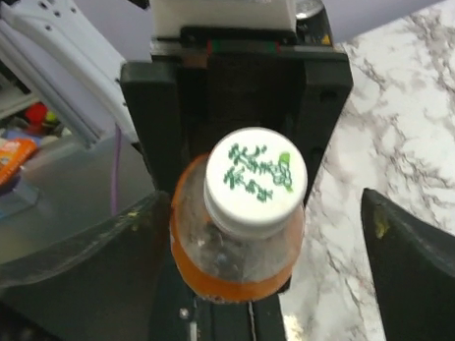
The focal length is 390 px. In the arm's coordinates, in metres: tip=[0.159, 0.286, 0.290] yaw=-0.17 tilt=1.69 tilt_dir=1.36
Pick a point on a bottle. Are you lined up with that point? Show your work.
Bottle: at (236, 219)
Where the gripper would land, going straight down: below the image
Offset right in the image ≈ 0.003 m
Offset up in the image ≈ -0.032 m (as if seen from straight overhead; perspective puts the point's pixel above the landing spot)
Image right, in the arm's axes = (cos(yaw), sin(yaw)) = (cos(-0.17), sin(-0.17)) = (0.986, -0.169)
Image up, in the arm's axes = (-sin(yaw), cos(yaw)) = (0.169, 0.986)
Move = offset right · image right + offset up · image up = 0.003 · (0.986, -0.169) + (-0.032) · (0.169, 0.986) = (-0.002, -0.032) m
New position = tip + move = (0.159, 0.286) + (-0.002, -0.032) = (0.157, 0.254) m
Length of the move = √((-0.002)² + (-0.032)²) = 0.032 m
Lined up (within 0.02 m)? 0.032 ≥ 0.02, so no
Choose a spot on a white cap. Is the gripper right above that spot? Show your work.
White cap: at (255, 175)
Where the gripper would land, going straight down: below the image
Offset right in the image ≈ 0.011 m
Offset up in the image ≈ -0.021 m (as if seen from straight overhead; perspective puts the point's pixel above the landing spot)
Image right, in the arm's axes = (cos(yaw), sin(yaw)) = (cos(-0.17), sin(-0.17)) = (0.986, -0.169)
Image up, in the arm's axes = (-sin(yaw), cos(yaw)) = (0.169, 0.986)
Move = offset right · image right + offset up · image up = 0.011 · (0.986, -0.169) + (-0.021) · (0.169, 0.986) = (0.007, -0.023) m
New position = tip + move = (0.159, 0.286) + (0.007, -0.023) = (0.166, 0.263) m
Length of the move = √(0.007² + (-0.023)²) = 0.024 m
Lined up (within 0.02 m)? 0.024 ≥ 0.02, so no
